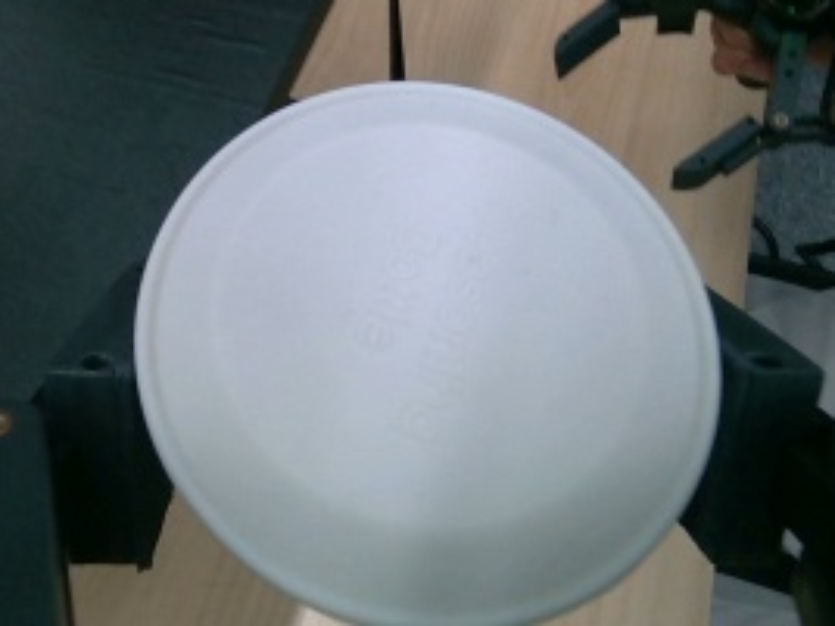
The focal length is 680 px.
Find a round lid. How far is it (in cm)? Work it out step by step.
Location: (431, 347)
Edge pixels: (135, 353), (718, 353)
Size in the image = 718 - 135 = 583 px
Actual size ~ 6.4 cm
Depth = focal length * actual size / size in the image = 680 * 6.4 / 583 = 7.5 cm
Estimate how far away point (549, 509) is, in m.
0.07
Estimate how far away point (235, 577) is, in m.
0.41
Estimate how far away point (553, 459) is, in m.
0.07
